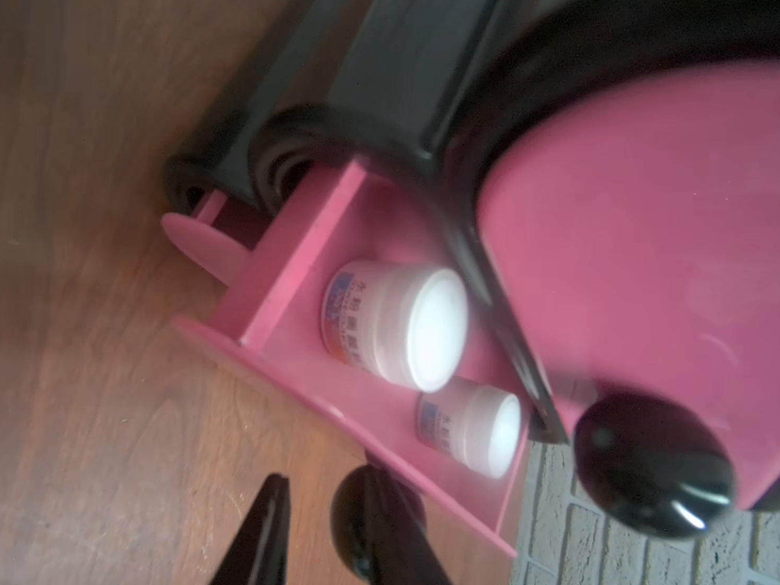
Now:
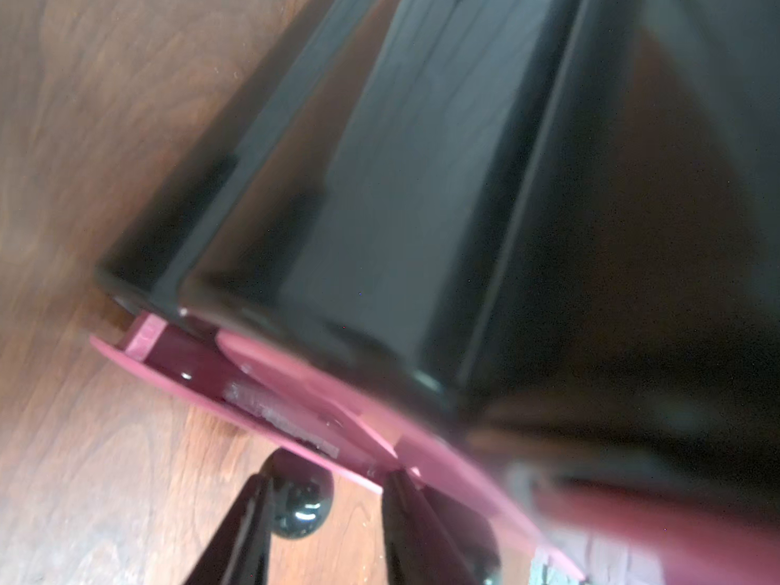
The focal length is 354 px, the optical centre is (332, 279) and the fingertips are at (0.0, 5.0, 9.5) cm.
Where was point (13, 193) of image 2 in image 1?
[100, 113]
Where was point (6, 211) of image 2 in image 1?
[95, 127]
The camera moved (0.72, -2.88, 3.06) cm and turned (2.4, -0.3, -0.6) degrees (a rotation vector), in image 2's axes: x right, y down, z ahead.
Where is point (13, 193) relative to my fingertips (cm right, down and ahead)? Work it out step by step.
Same point in image 1: (100, 113)
Lens distortion: small
With the camera's turn undone = (100, 113) rotated by (-2.4, 0.3, 0.6) degrees = (109, 129)
Shift in x = 109 - 13 = 96 px
Pixels from centre = 109 - 332 = -223 px
Depth = (focal length · move right - pixels from centre · move ahead) / shift = (354 · 0.72 - (-223) · 3.06) / 96 = (254.88 - (-682.38)) / 96 = 937.26 / 96 = 9.8 cm
Right of the camera = (x - centre x) · depth / focal length = (13 - 332) · 9.8 / 354 = -8.8 cm
Down from the camera = (y - centre y) · depth / focal length = (193 - 279) · 9.8 / 354 = -2.4 cm
Offset = (right, down, depth) - fingertips = (-8.8, -2.4, 9.8) - (0.0, 5.0, 9.5) = (-8.8, -7.4, 0.3) cm
Is that point where the fingertips would close? no
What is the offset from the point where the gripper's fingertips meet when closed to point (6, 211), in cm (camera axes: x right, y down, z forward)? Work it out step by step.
Same point in image 1: (95, 127)
Lens distortion: small
With the camera's turn undone = (95, 127) rotated by (-2.4, 0.3, 0.6) degrees = (103, 142)
Shift in x = 103 - 6 = 97 px
Pixels from centre = 103 - 332 = -229 px
Depth = (focal length · move right - pixels from centre · move ahead) / shift = (354 · 0.72 - (-229) · 3.06) / 97 = (254.88 - (-700.74)) / 97 = 955.62 / 97 = 9.9 cm
Right of the camera = (x - centre x) · depth / focal length = (6 - 332) · 9.9 / 354 = -9.1 cm
Down from the camera = (y - centre y) · depth / focal length = (211 - 279) · 9.9 / 354 = -1.9 cm
Offset = (right, down, depth) - fingertips = (-9.1, -1.9, 9.9) - (0.0, 5.0, 9.5) = (-9.1, -6.9, 0.4) cm
Is that point where the fingertips would close? no
